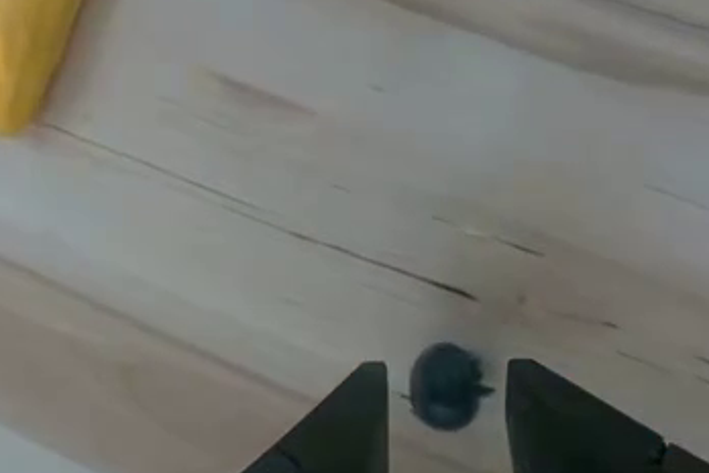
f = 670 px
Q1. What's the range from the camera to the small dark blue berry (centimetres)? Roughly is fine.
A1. 12 cm.

